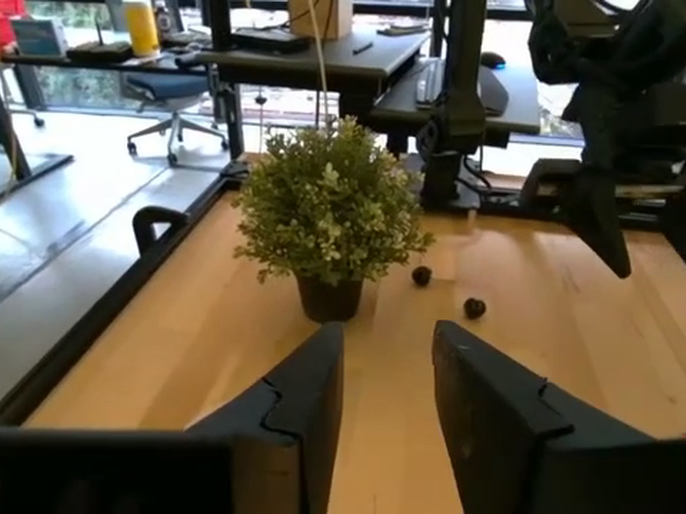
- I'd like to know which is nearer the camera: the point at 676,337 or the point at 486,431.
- The point at 486,431
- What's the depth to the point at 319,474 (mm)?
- 73 mm
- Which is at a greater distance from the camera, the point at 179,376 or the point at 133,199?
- The point at 133,199
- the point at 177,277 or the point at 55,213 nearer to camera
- The point at 177,277
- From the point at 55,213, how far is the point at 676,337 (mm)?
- 2677 mm
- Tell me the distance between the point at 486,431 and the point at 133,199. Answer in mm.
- 2759 mm
